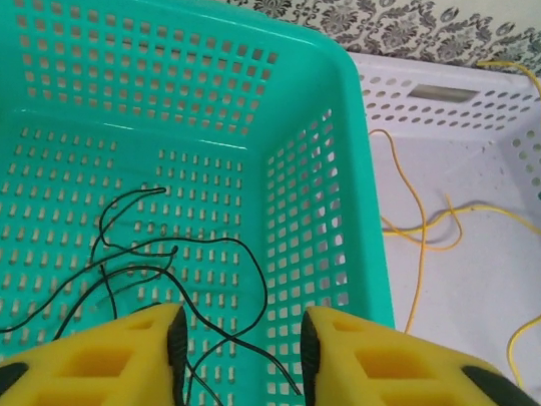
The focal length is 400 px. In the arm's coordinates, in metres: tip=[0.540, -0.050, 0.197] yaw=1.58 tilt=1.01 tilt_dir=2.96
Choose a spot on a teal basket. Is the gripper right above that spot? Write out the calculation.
Teal basket: pixel (83, 86)
Where the gripper would land: (158, 373)
Error right in the picture ≈ -0.076 m
Error up in the picture ≈ 0.179 m
Picture right, in the arm's axes = (cos(yaw), sin(yaw)) = (cos(1.58), sin(1.58)) = (-0.009, 1.000)
Picture up, in the arm's axes = (-sin(yaw), cos(yaw)) = (-1.000, -0.009)
Move = error right · picture right + error up · picture up = -0.076 · (-0.009, 1.000) + 0.179 · (-1.000, -0.009) = (-0.178, -0.078) m
Goal = tip + move = (0.540, -0.050) + (-0.178, -0.078) = (0.362, -0.128) m
Length of the move = √((-0.178)² + (-0.078)²) = 0.194 m
Lined up (within 0.02 m)? 0.194 ≥ 0.02, so no
